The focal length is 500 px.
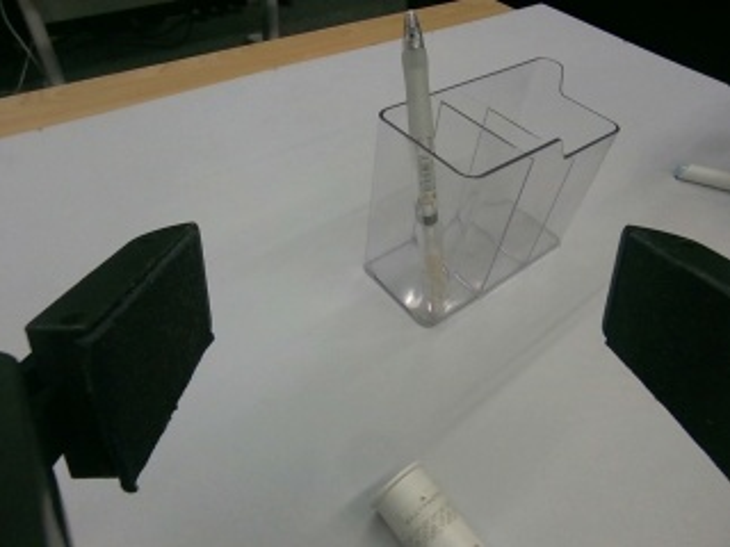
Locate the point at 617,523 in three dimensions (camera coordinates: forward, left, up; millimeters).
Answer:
(209, -108, -107)

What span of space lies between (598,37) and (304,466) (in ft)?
1.97

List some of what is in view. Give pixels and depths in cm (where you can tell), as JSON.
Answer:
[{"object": "pen", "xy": [420, 147]}, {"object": "holder", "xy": [493, 194], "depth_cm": 21.6}]

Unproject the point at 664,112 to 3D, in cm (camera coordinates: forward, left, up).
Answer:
(46.3, -28.5, 15.3)

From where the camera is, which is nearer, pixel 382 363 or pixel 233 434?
pixel 233 434

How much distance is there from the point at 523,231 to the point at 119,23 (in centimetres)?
219.2

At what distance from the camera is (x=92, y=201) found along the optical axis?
0.32m

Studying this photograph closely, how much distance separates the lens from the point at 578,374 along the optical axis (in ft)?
0.85

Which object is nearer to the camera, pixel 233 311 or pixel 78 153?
pixel 233 311

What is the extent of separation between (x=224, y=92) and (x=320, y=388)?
0.30m

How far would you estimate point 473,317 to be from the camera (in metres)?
0.28

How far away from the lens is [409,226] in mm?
242

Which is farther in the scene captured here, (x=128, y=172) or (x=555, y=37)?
(x=555, y=37)

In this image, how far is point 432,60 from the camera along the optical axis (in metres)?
0.50

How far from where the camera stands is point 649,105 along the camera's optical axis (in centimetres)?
47.0

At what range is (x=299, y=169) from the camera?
36.2cm

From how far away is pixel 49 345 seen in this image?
63 millimetres

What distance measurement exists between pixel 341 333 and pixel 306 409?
47 mm
